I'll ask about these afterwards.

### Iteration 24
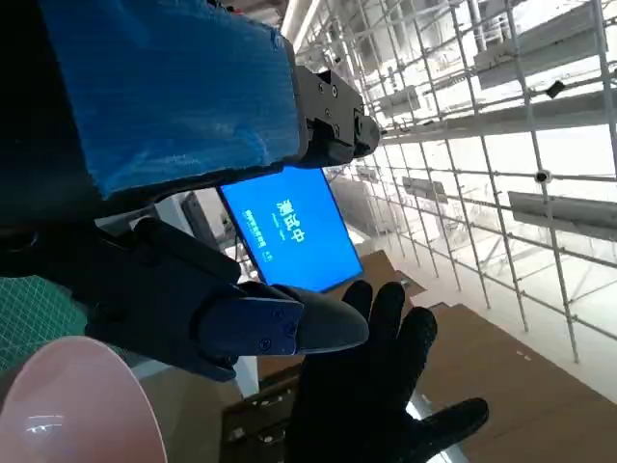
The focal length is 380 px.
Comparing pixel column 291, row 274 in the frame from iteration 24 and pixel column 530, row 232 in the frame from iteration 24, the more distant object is pixel column 530, row 232 in the frame from iteration 24.

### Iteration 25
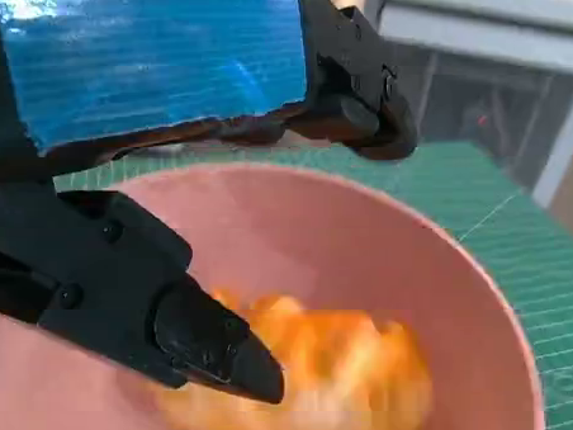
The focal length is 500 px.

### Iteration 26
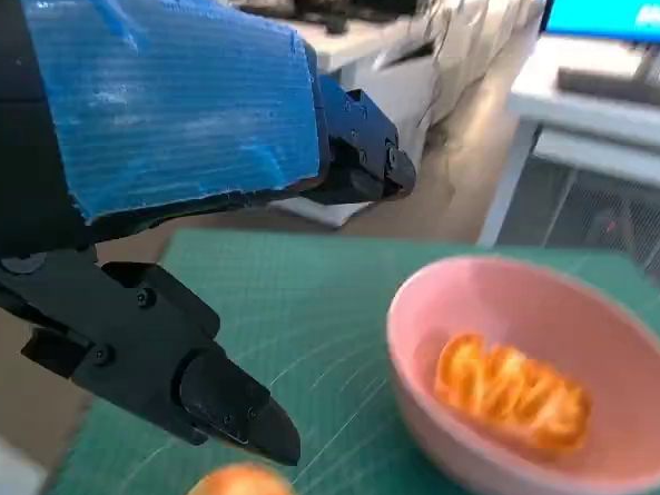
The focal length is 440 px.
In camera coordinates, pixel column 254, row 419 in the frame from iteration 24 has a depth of 2.46 metres.
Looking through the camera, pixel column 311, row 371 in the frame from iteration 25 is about 0.20 metres away.
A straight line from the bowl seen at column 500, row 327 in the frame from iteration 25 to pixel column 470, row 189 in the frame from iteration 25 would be 0.25 metres long.
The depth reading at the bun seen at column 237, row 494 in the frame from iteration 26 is 0.23 metres.
